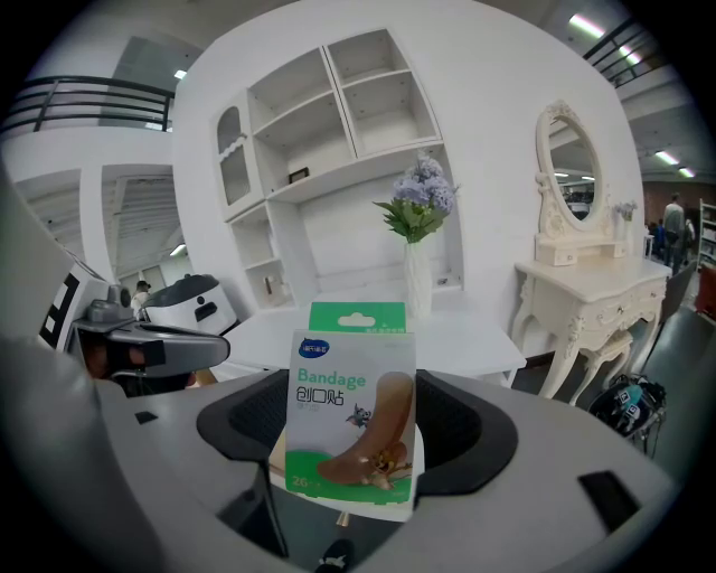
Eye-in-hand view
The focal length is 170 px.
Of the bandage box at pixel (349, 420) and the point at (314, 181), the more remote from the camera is the point at (314, 181).
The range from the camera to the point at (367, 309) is 10.0 centimeters.
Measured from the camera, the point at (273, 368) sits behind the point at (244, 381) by 32.5 centimeters.
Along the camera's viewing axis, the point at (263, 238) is 89.9 centimeters out.
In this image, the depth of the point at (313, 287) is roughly 89.0 centimeters.
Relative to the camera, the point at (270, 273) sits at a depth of 87.2 centimeters.
